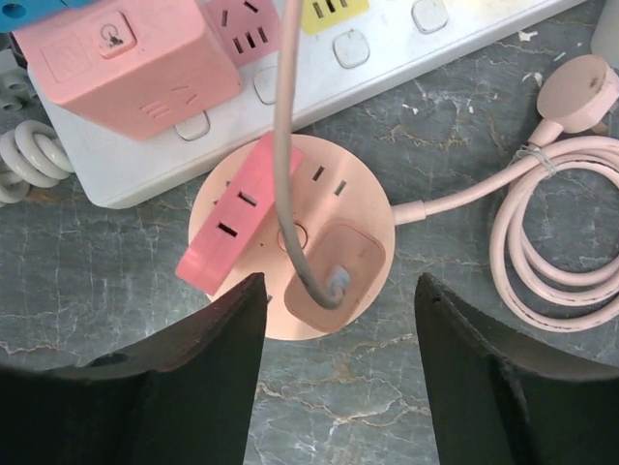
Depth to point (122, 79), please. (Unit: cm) Looks like 14.8 cm.
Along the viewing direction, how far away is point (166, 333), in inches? 3.7 in or so.
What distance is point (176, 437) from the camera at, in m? About 0.071 m.
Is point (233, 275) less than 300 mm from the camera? yes
